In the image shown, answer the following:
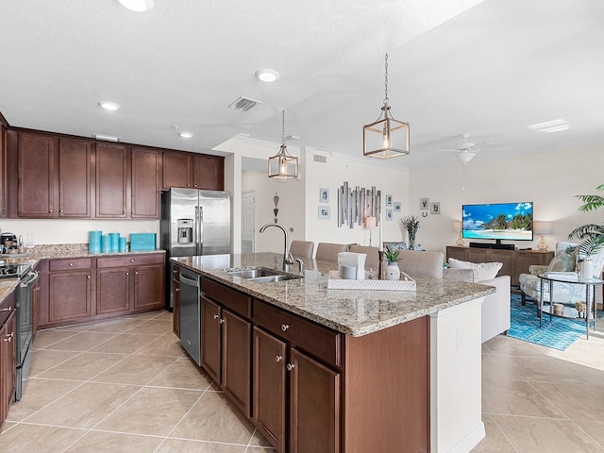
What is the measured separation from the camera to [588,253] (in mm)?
4215

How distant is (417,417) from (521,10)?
103 inches

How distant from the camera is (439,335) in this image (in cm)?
167

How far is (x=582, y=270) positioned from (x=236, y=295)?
4201 millimetres

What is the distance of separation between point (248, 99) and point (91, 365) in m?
2.79

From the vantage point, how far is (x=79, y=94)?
2844 mm

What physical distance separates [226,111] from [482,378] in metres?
3.35

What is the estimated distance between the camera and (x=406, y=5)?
1653 millimetres

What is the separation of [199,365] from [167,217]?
8.50 feet

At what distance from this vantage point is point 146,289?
177 inches

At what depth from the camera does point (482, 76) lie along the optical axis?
122 inches

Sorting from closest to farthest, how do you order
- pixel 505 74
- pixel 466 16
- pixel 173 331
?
pixel 466 16 < pixel 505 74 < pixel 173 331

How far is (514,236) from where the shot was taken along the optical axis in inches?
250

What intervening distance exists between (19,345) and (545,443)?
3481 mm

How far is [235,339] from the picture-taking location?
211cm

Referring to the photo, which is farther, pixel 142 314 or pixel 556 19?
pixel 142 314

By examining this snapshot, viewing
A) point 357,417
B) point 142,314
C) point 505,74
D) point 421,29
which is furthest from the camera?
point 142,314

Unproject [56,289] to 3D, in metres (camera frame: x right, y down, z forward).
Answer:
(-2.92, 0.74, 3.87)

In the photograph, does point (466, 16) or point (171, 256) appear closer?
point (466, 16)

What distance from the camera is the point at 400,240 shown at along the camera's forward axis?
8.14 m

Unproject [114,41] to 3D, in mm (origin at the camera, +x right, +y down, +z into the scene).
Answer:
(-1159, -1142, 2018)

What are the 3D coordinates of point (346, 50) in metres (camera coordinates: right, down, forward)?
(0.29, -1.13, 2.09)

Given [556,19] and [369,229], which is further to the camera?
[369,229]
